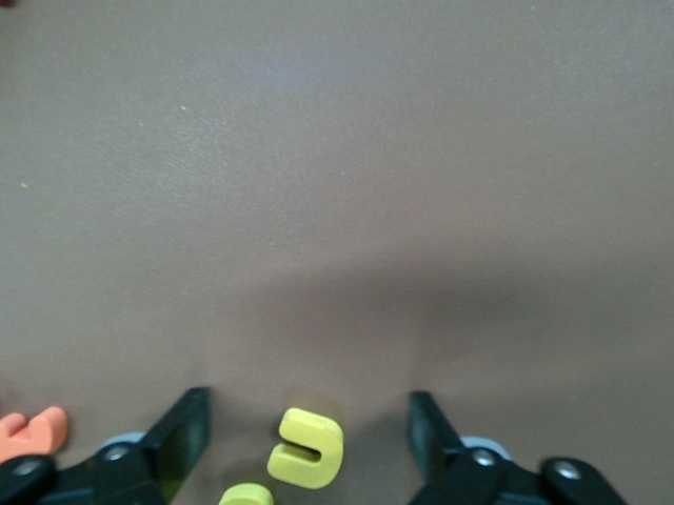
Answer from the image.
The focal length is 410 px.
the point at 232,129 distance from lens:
140 millimeters.
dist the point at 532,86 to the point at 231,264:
120 millimeters.
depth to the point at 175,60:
139 millimeters.
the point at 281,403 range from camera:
147 millimeters.
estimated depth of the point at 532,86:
136 millimeters.
